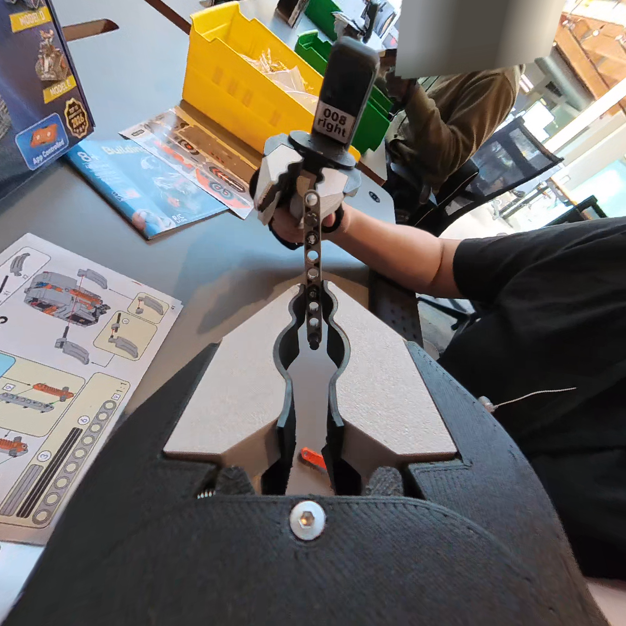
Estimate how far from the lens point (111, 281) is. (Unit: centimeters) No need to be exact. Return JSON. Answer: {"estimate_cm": 26}
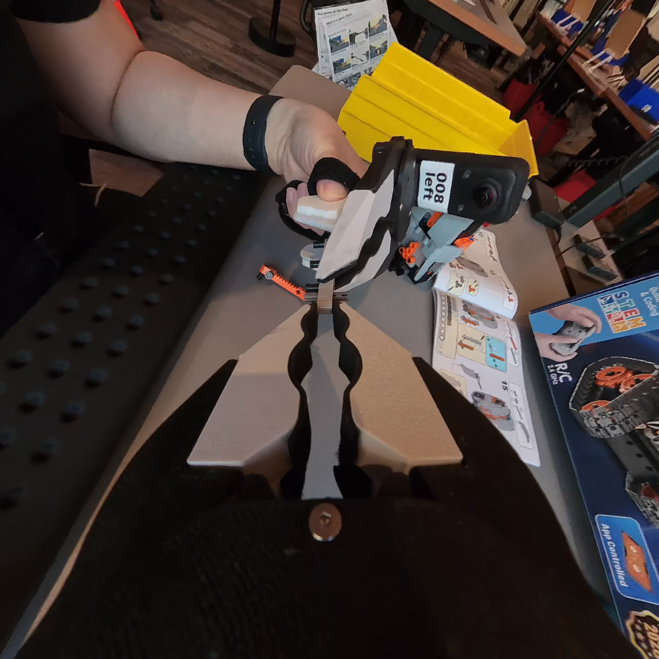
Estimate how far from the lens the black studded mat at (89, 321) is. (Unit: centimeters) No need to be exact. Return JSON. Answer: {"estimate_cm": 19}
